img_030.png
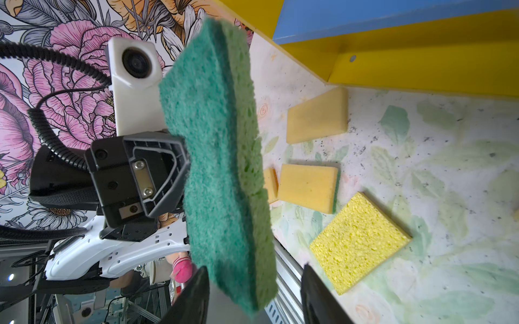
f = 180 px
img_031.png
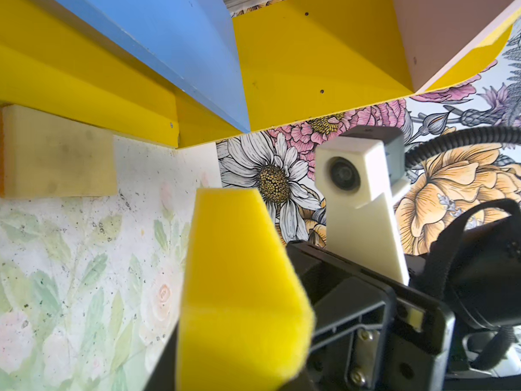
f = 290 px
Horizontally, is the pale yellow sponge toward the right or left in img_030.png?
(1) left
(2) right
2
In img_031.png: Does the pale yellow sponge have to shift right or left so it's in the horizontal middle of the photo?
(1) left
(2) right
2
